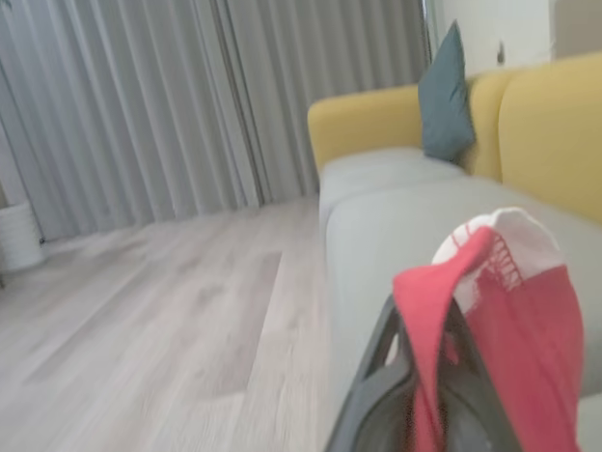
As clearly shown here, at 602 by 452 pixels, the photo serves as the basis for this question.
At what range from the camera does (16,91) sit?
12.163ft

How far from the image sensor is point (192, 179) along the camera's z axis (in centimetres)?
375.3

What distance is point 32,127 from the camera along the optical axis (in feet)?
12.327

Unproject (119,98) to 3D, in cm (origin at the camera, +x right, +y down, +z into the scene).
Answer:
(-121.2, -87.0, 367.8)

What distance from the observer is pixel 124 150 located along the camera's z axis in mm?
3755

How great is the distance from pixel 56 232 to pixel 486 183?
3409mm

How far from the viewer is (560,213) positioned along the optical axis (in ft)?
3.144

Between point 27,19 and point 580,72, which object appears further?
point 27,19

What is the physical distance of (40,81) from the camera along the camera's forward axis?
3.687 meters

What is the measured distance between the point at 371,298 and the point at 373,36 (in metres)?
3.176

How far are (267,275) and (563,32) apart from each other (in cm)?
148.1

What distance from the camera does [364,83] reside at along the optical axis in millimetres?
3581

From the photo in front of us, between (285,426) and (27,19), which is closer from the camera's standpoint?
(285,426)

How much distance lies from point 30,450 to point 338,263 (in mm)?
863

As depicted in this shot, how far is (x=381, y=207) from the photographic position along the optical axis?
128.0 cm

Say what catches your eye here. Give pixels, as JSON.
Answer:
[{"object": "red garment", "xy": [524, 349]}]

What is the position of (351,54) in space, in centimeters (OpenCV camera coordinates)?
(37.5, -124.6, 354.0)

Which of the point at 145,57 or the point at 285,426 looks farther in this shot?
the point at 145,57
